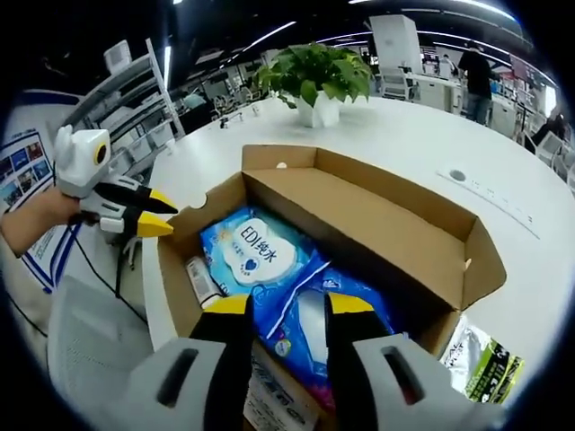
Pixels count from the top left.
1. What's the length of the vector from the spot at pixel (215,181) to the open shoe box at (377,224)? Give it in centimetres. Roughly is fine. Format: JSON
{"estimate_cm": 43}
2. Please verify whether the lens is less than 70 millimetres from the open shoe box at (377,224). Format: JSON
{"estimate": false}
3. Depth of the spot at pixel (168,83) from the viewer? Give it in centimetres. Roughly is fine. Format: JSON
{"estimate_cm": 421}
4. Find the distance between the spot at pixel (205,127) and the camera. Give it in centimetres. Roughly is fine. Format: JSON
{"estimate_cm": 126}
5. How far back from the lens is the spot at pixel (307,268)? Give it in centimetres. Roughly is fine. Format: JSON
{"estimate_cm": 17}
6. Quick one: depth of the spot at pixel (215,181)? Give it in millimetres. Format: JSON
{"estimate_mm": 479}
